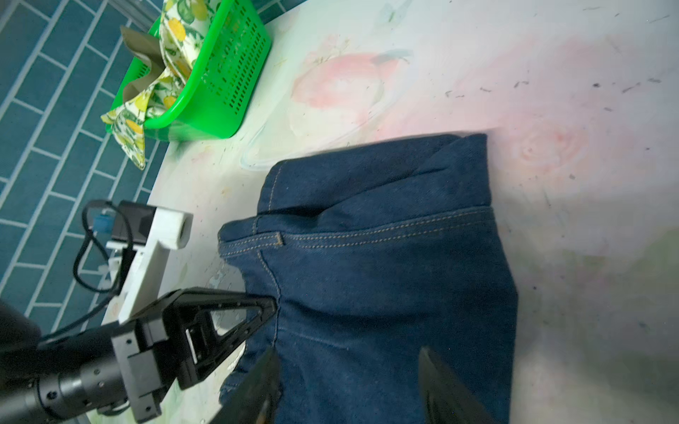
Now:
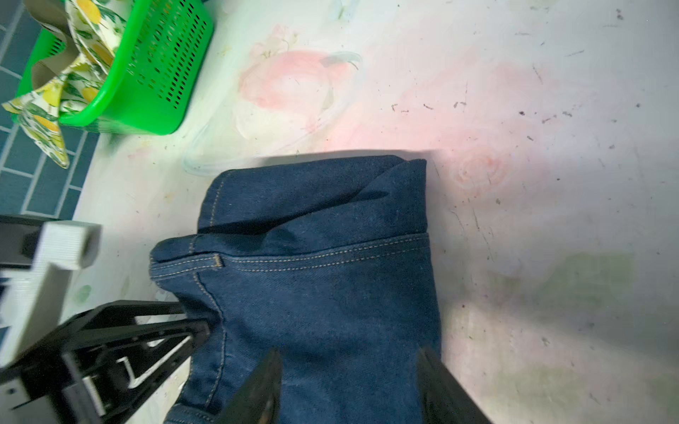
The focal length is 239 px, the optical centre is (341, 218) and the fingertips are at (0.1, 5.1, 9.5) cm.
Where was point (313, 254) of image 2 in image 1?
[372, 229]
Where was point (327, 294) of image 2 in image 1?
[388, 267]
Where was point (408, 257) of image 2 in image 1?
[474, 229]
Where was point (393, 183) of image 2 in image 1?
[454, 156]
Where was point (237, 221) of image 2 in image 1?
[293, 205]
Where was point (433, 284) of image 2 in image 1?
[504, 257]
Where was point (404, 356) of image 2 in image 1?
[467, 327]
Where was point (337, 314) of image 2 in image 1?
[396, 288]
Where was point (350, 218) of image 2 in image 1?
[409, 193]
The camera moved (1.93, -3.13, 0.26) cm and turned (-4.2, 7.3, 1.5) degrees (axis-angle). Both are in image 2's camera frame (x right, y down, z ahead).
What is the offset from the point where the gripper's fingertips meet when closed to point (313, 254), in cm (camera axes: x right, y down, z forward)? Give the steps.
In image 1: (372, 229)
Lens distortion: small
Without the rotation = (372, 229) rotated by (4.2, -7.3, -1.5) degrees = (341, 211)
Disparity in y = 211 − 254 = -43 px
Pixels from centre = 211 − 218 = -7 px
Depth = (focal length × move down − pixels from centre × move ahead) ÷ disparity = (239 × (-3.13) − (-7) × 0.26) ÷ (-43) = (-748.07 − (-1.82)) ÷ (-43) = -746.25 ÷ (-43) = 17.4 cm
Right of the camera = (x − centre x) × depth ÷ focal length = (313 − 341) × 17.4 ÷ 239 = -2.0 cm
Down from the camera = (y − centre y) × depth ÷ focal length = (254 − 218) × 17.4 ÷ 239 = 2.6 cm
Offset = (right, down, depth) − fingertips = (-2.0, 2.6, 17.4) − (0.1, 5.1, 9.5) = (-2.1, -2.5, 7.9) cm
Would closing now pinch that exact spot? no
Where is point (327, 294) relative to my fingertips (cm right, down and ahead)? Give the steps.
In image 1: (388, 267)
Lens distortion: small
Without the rotation = (388, 267) rotated by (4.2, -7.3, -1.5) degrees = (358, 247)
Disparity in y = 247 − 294 = -47 px
Pixels from centre = 247 − 218 = 29 px
Depth = (focal length × move down − pixels from centre × move ahead) ÷ disparity = (239 × (-3.13) − 29 × 0.26) ÷ (-47) = (-748.07 − 7.54) ÷ (-47) = -755.61 ÷ (-47) = 16.1 cm
Right of the camera ≈ -1.0 cm
Down from the camera ≈ 4.8 cm
Offset = (right, down, depth) − fingertips = (-1.0, 4.8, 16.1) − (0.1, 5.1, 9.5) = (-1.1, -0.3, 6.6) cm
Would closing now pinch that exact spot? no
